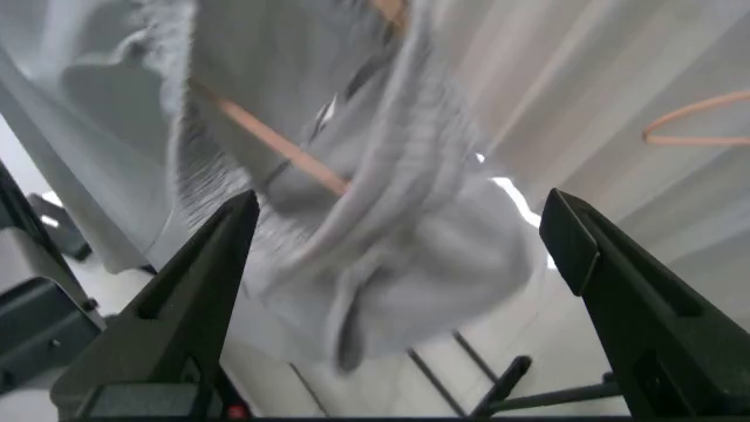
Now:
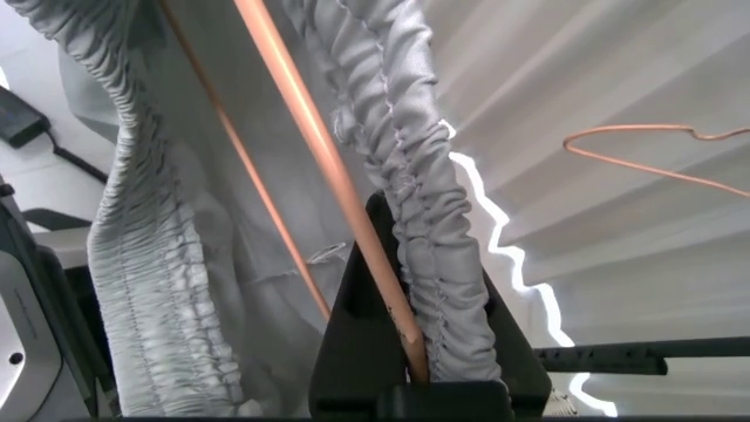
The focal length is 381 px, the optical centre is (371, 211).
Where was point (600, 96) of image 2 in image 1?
[632, 83]
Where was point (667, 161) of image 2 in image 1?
[728, 129]
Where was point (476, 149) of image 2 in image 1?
[509, 170]
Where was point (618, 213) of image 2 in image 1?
[687, 197]
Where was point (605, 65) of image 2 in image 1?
[628, 51]
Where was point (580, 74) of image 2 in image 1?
[604, 67]
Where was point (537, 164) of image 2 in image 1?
[581, 166]
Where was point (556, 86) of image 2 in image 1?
[580, 85]
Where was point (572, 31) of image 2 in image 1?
[583, 28]
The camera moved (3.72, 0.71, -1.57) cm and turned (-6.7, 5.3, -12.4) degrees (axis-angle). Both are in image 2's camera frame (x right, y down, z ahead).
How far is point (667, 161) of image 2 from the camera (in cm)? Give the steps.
Same point in image 1: (728, 129)
Lens distortion: too large to triangulate
Depth by eye ≈ 94.3 cm
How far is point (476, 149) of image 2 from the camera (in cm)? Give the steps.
Same point in image 1: (509, 170)
Lens distortion: small
Corrected for the turn = (509, 170) rotated by (6.7, -5.3, 12.4) degrees = (482, 153)
Disparity in x = 482 − 476 = 6 px, too small to triangulate
Depth by eye ≈ 143.6 cm
